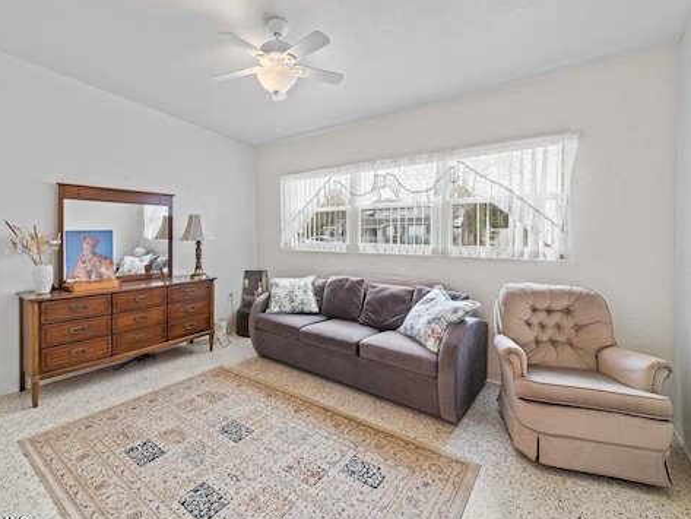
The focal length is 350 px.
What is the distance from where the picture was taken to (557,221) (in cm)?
305

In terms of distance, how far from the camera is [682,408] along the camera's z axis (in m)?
2.58

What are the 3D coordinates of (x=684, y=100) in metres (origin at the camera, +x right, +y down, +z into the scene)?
(2.15, -1.04, 2.56)

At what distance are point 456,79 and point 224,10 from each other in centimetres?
192

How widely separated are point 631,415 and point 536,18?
7.49 ft

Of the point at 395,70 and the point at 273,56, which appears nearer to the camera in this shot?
the point at 273,56

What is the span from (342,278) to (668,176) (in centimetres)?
262

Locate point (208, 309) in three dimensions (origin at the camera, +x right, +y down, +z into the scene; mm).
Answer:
(-1542, 538, 3768)

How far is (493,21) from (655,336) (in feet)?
8.03

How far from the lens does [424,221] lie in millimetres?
3636

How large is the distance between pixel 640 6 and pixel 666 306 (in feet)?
6.41

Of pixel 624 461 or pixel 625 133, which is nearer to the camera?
pixel 624 461

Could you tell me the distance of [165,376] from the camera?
309cm

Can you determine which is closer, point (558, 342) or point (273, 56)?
point (273, 56)

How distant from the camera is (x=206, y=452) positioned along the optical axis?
210 cm

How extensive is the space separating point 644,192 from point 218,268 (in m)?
4.09

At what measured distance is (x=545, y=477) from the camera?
217cm

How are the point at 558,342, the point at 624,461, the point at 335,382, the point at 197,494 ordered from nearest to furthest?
the point at 197,494 → the point at 624,461 → the point at 558,342 → the point at 335,382

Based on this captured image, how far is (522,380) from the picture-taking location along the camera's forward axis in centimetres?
225

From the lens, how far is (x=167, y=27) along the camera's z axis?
7.06 feet

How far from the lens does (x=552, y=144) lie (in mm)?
3028

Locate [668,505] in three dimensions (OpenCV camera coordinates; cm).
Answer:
(153, 118, 203)

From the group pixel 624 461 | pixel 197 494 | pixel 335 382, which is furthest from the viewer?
pixel 335 382
